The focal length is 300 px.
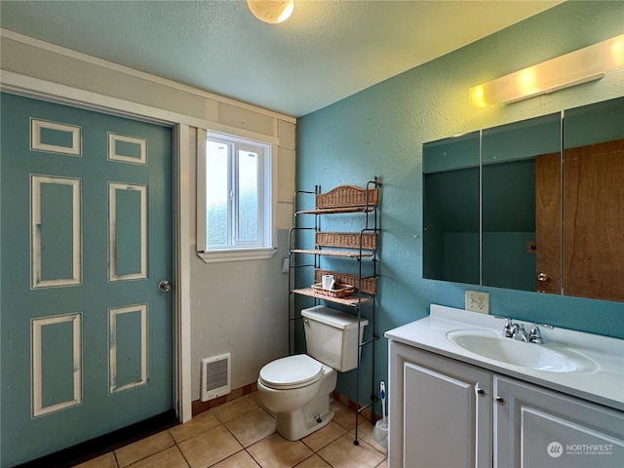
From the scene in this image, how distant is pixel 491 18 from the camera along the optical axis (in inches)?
54.2

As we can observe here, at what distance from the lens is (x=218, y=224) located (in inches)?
91.2

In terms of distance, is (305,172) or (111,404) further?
(305,172)

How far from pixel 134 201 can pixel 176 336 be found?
3.14 ft

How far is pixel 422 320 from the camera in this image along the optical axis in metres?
1.67

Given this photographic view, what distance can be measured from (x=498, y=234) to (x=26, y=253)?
245 cm

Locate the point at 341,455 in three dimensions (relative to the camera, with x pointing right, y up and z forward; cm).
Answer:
(17, -129, 173)

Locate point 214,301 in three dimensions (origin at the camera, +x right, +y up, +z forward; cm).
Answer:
(-72, -50, 221)

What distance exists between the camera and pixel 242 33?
1481 millimetres

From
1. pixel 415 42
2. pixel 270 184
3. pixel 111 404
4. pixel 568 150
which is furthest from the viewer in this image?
pixel 270 184

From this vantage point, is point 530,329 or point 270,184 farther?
point 270,184

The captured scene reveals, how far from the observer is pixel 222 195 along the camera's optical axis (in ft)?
7.66

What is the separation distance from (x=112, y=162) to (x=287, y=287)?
1583 mm

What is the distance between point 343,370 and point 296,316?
816mm

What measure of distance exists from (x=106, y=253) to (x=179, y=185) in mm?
612

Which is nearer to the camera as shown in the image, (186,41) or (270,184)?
(186,41)

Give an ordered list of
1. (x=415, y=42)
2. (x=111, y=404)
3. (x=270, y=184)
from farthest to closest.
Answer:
(x=270, y=184) → (x=111, y=404) → (x=415, y=42)

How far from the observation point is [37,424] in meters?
1.63

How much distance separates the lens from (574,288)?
1.21 m

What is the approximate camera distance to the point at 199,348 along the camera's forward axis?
2.13 meters

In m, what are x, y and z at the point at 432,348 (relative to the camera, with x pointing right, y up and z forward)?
(0.52, -0.50, 1.29)

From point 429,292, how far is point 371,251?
18.2 inches

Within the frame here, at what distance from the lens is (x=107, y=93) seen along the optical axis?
1760 millimetres
